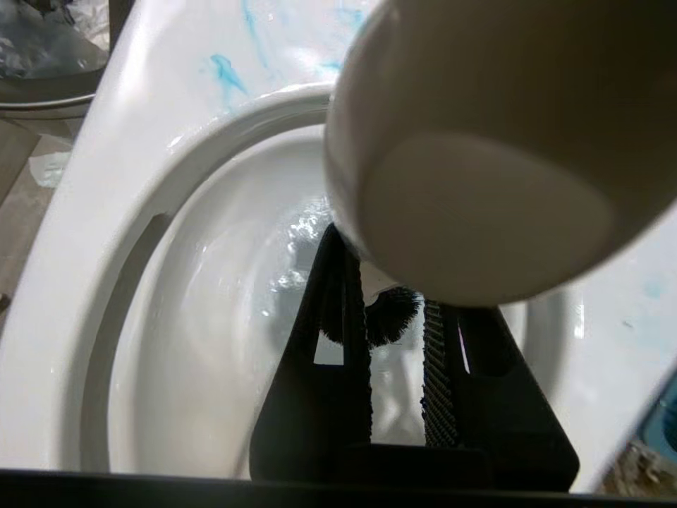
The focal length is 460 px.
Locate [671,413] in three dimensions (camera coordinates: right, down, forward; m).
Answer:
(0.397, 0.190, 0.532)

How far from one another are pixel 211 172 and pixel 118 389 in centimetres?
17.3

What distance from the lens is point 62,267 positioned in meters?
0.274

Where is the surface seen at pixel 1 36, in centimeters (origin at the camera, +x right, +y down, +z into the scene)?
(-30.7, -19.8, 41.7)

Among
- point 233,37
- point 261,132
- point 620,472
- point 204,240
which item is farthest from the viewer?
point 620,472

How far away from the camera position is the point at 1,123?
2.040 feet

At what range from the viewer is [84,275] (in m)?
0.275

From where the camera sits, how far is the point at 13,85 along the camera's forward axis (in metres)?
0.401

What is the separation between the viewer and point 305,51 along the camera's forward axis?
270 millimetres

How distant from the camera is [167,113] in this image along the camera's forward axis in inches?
10.71

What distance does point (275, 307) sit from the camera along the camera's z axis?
0.439 meters

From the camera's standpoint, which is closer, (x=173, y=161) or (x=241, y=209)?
(x=173, y=161)

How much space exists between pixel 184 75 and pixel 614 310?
0.979 ft

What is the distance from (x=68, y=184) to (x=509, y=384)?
0.278 meters

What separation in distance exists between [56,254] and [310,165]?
18.9cm

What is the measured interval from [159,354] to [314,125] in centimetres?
21.8

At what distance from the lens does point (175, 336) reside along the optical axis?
1.258 feet

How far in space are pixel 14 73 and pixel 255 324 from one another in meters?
0.316

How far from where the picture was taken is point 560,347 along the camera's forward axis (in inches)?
11.24

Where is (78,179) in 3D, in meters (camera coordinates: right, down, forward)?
(-0.155, -0.044, 0.273)

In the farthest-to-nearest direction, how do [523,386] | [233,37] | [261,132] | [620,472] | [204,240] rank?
[620,472]
[204,240]
[261,132]
[233,37]
[523,386]

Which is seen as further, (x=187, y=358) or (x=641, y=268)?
(x=187, y=358)

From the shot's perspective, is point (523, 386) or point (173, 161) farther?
point (173, 161)
